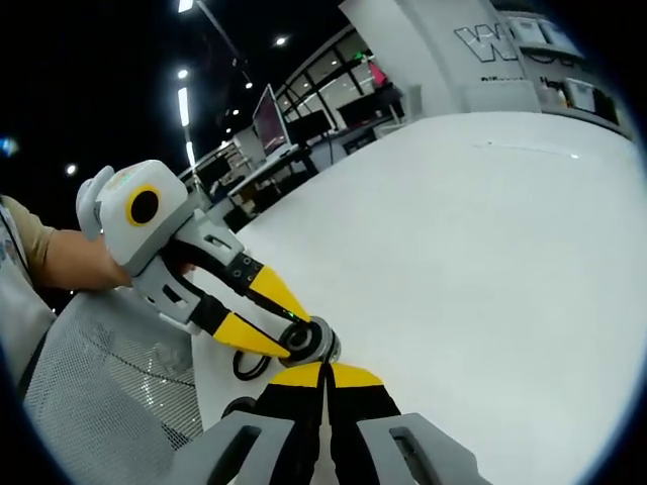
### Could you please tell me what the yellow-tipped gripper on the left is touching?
A round metal part

### nearer the camera? the point at (283, 335) or the point at (389, 104)
The nearer one is the point at (283, 335).

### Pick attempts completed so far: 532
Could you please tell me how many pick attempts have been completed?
532 pick attempts

### From the camera, how far is the point at (394, 147)? Report lengths in inches. Roughly is fine.
Close to 21in.

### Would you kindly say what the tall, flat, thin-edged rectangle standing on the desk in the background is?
It is a computer monitor.

### Range to the point at (451, 369)? Report lengths in inches. Roughly is fine.
I'd estimate 4in.

### Which lies at a shorter distance from the camera: the wheel seen at (311, 341) or the point at (477, 177)?
Looks like the wheel seen at (311, 341).

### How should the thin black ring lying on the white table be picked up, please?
Pinch its rim gently

